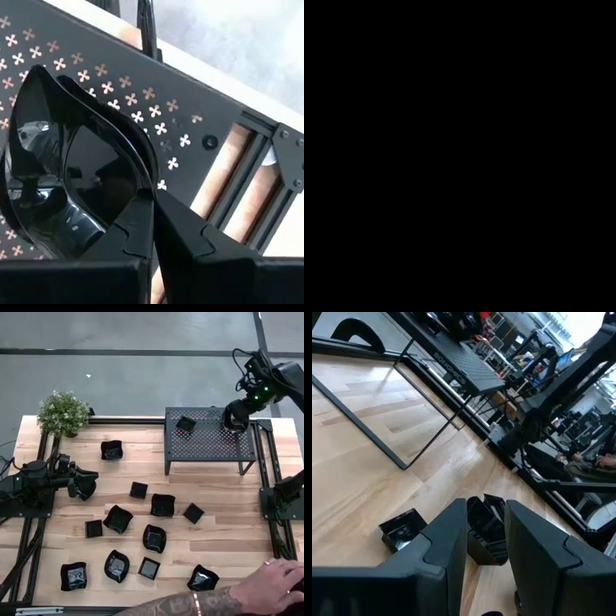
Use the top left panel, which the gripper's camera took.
In this picture, how far from the camera is the wavy-rimmed mini plate at 66,186 (millimetres)? Roughly is fine. Answer in a sentence. The z-distance from the camera to the wavy-rimmed mini plate at 66,186 is 119 millimeters.
In this picture, how far from the camera is the spot at 134,57 (millimetres)? Roughly is fine. Answer in a sentence. From the lens, the spot at 134,57 is about 163 millimeters away.
The spot at 199,94 and the spot at 241,52: how much farther off is the second one (millimetres)? Roughly is fine. Answer in a sentence. The front-to-back separation from the spot at 199,94 back to the spot at 241,52 is 941 millimeters.
Estimate the true distance between the wavy-rimmed mini plate at 66,186 and the spot at 119,290. Report lengths in millimetres. Roughly is fine. Answer in a sentence. The wavy-rimmed mini plate at 66,186 and the spot at 119,290 are 89 millimeters apart.
For this image, determine the depth of the spot at 186,133. Report lengths in millimetres. Roughly is fine. Answer in a sentence. The range from the camera to the spot at 186,133 is 171 millimeters.
the depth at the spot at 148,42 (millimetres)? Roughly is fine. Answer in a sentence. The camera is separated from the spot at 148,42 by 283 millimeters.
Tell me whether the spot at 223,201 is closer to the camera than the spot at 119,290. No
